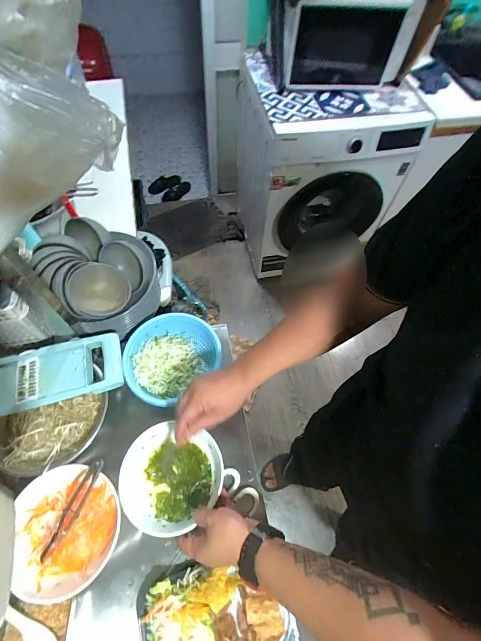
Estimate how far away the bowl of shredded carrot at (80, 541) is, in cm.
51.2
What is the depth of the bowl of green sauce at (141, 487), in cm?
55.7
